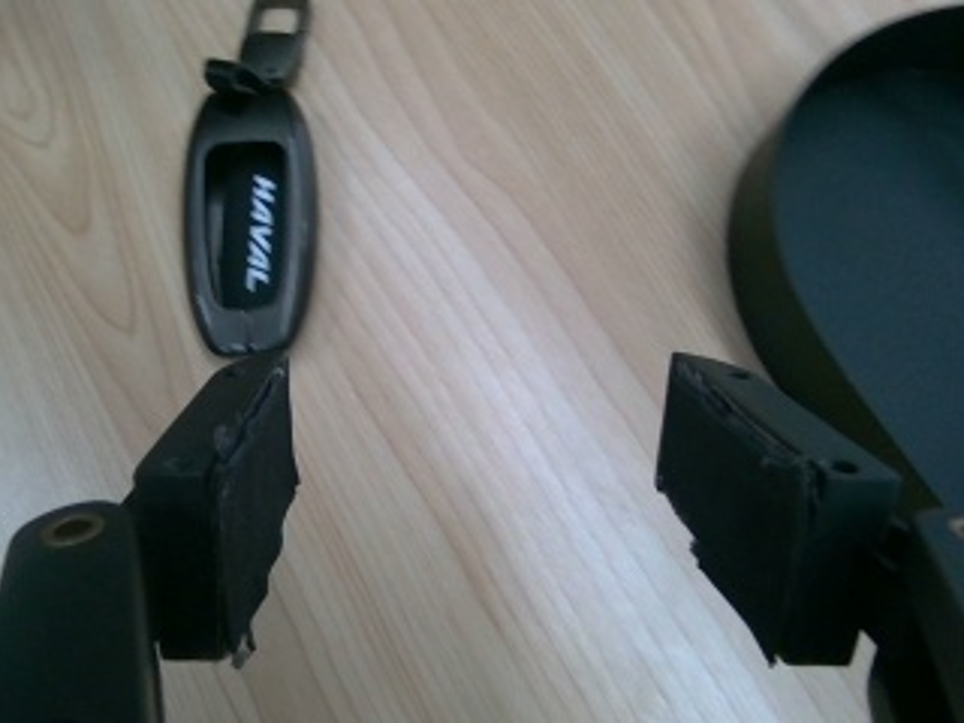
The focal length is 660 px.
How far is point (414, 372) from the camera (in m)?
0.20
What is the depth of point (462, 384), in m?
0.20
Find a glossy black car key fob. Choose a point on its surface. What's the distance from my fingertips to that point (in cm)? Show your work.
Where the fingertips would meet: at (472, 399), depth ≈ 11.2 cm
Glossy black car key fob: at (251, 158), depth ≈ 20.0 cm
Forward = object depth - fingertip depth = 20.0 - 11.2 = 8.8 cm
Right of the fingertips ≈ -6.1 cm
Down from the fingertips ≈ -6.9 cm
Straight-line distance = √(forward² + right² + down²) = √(8.8² + (-6.1)² + (-6.9)²) = 12.7 cm
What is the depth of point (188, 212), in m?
0.20
